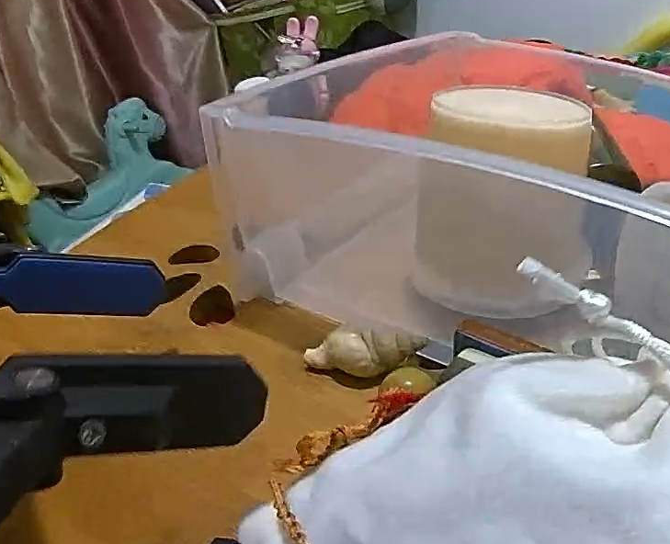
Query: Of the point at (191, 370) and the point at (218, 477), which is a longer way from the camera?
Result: The point at (218, 477).
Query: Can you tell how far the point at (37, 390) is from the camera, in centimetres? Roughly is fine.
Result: Roughly 8 cm.
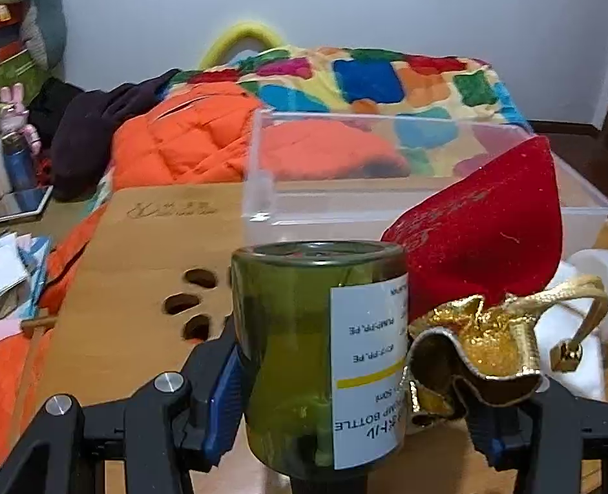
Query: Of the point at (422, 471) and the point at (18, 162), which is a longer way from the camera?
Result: The point at (18, 162).
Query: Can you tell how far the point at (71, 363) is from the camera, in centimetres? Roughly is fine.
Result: Roughly 21 cm.
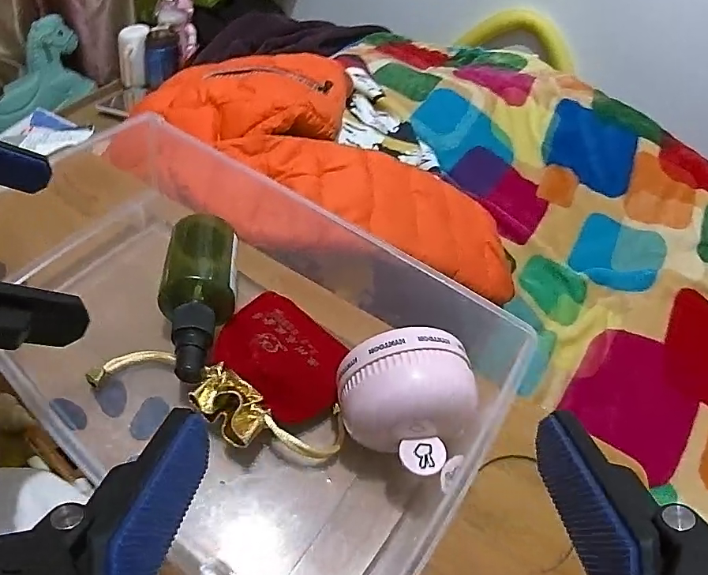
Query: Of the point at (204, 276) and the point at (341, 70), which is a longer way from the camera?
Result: The point at (341, 70).
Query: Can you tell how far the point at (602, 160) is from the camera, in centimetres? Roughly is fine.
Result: Roughly 63 cm.
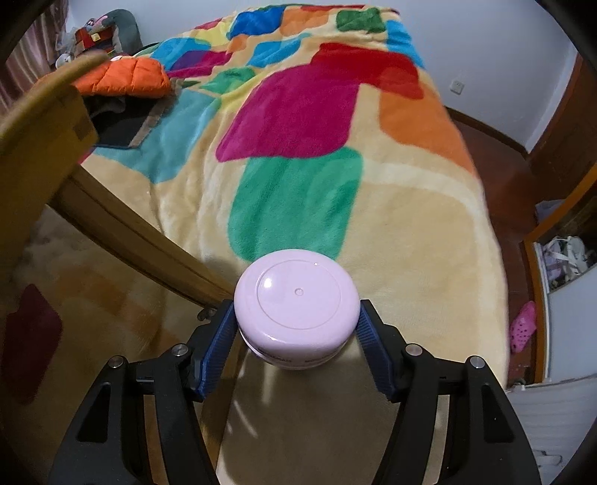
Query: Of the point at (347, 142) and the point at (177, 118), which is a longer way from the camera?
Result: The point at (177, 118).
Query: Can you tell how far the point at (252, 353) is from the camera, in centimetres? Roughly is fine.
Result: Roughly 13 cm.
